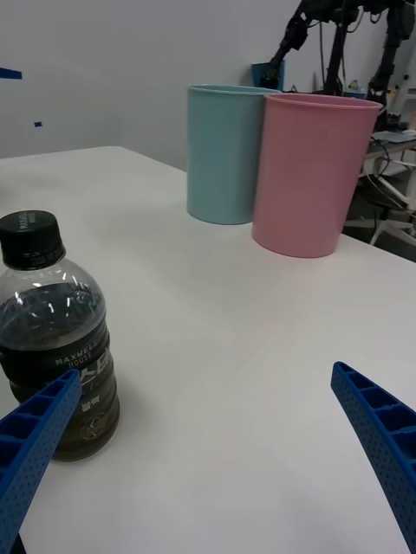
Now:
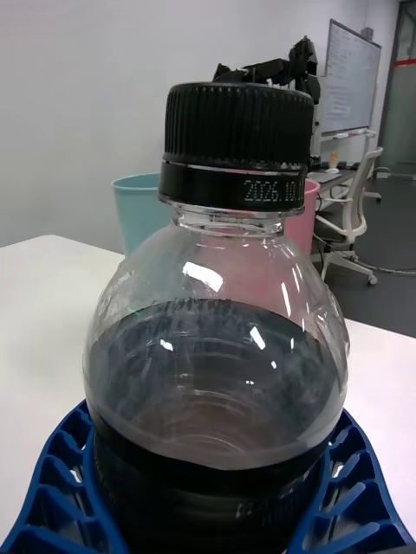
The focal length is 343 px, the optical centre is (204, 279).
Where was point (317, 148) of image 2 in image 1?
[400, 106]
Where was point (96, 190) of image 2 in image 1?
[162, 116]
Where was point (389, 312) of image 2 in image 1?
out of view
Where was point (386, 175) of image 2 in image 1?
out of view
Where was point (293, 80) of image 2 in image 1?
[386, 9]
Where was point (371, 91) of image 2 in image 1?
out of view
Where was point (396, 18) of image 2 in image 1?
out of view
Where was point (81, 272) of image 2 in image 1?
[143, 178]
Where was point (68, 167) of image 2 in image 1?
[139, 87]
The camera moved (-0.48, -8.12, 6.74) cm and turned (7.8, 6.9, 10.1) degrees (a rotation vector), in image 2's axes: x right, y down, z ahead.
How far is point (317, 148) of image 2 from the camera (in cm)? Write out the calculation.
Same point in image 1: (400, 106)
Lens distortion: too large to triangulate
Depth ≈ 314.7 cm
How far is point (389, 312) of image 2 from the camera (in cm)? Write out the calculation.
Same point in image 1: out of view, so can't triangulate
Depth ≈ 208.6 cm
